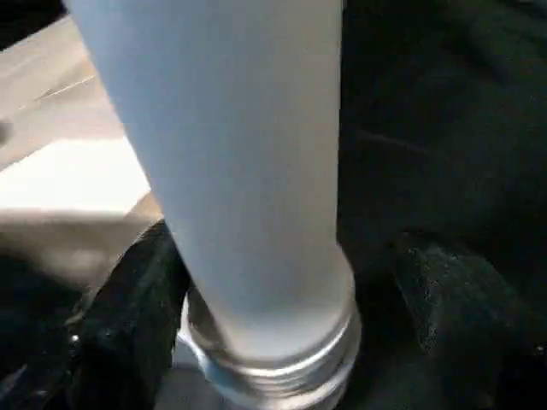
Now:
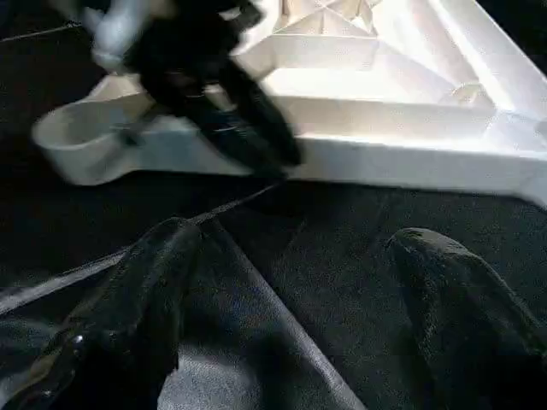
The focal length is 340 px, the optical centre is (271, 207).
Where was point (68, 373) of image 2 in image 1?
on the gripper
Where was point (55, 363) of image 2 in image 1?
on the gripper
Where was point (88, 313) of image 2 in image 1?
on the gripper
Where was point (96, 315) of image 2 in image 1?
on the gripper
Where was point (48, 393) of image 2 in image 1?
on the gripper
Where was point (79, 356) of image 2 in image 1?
on the gripper
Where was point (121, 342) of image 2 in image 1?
on the gripper
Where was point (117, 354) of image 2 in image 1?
on the gripper
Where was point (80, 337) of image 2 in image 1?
on the gripper
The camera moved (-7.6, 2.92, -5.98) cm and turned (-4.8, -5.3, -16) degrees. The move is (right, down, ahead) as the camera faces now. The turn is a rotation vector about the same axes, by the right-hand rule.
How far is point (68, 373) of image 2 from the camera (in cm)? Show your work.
In image 1: it moves with the camera, so can't triangulate
Depth ≈ 5.2 cm
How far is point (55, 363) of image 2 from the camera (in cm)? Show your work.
In image 1: it moves with the camera, so can't triangulate
Depth ≈ 5.4 cm
